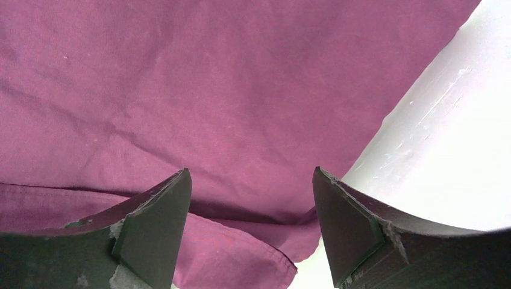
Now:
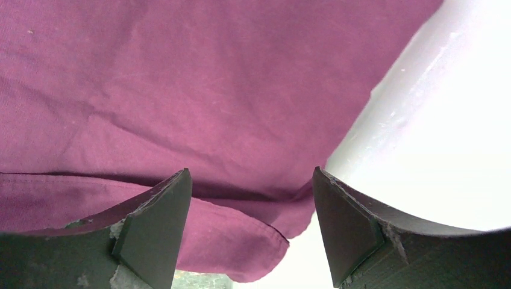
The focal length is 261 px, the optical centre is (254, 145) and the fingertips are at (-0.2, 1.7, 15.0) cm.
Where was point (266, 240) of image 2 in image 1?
[273, 265]
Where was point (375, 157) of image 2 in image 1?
[381, 187]
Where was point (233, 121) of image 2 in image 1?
[246, 145]
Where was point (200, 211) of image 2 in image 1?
[209, 232]
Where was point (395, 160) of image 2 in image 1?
[402, 192]
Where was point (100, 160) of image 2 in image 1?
[116, 177]
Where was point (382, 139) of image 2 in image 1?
[389, 170]
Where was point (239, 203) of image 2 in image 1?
[248, 226]
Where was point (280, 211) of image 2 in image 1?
[288, 234]
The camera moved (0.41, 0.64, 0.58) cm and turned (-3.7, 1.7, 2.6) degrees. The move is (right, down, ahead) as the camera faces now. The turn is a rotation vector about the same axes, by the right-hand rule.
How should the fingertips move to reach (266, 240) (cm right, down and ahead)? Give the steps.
Same point in image 1: (273, 265)
Lens distortion: small
With the camera's turn undone = (273, 265) rotated by (3.7, -1.7, -2.6) degrees = (270, 244)
Disparity in x = 270 - 266 = 4 px, too small to triangulate
Depth ~ 25.6 cm
Right of the camera = (x - centre x) * depth / focal length = (266 - 254) * 25.6 / 261 = 1.2 cm
Down from the camera = (y - centre y) * depth / focal length = (240 - 145) * 25.6 / 261 = 9.3 cm
Offset = (right, down, depth) - fingertips = (1.2, 9.3, 25.6) - (-0.2, 1.7, 15.0) = (1.4, 7.6, 10.6) cm
Between the fingers? no
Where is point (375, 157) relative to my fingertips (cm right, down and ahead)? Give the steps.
Same point in image 1: (381, 187)
Lens distortion: small
With the camera's turn undone = (381, 187) rotated by (3.7, -1.7, -2.6) degrees = (372, 164)
Disparity in y = 164 - 157 = 7 px, too small to triangulate
Depth ~ 30.0 cm
Right of the camera = (x - centre x) * depth / focal length = (375 - 254) * 30.0 / 261 = 13.9 cm
Down from the camera = (y - centre y) * depth / focal length = (157 - 145) * 30.0 / 261 = 1.4 cm
Offset = (right, down, depth) - fingertips = (13.9, 1.4, 30.0) - (-0.2, 1.7, 15.0) = (14.1, -0.3, 15.0) cm
Between the fingers? no
